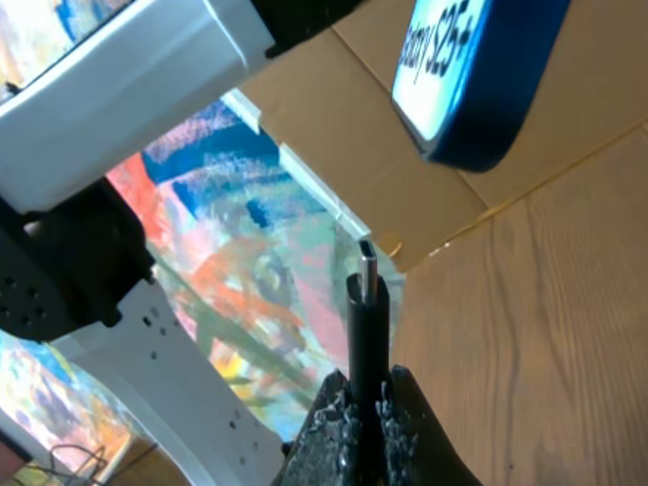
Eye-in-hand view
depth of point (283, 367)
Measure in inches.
Approx. 47.0in
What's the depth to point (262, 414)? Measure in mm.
Approx. 1309mm
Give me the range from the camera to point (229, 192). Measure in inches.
Approx. 38.6in
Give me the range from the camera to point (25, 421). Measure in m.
Approx. 1.532m
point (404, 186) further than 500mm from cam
Yes
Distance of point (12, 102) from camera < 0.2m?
No
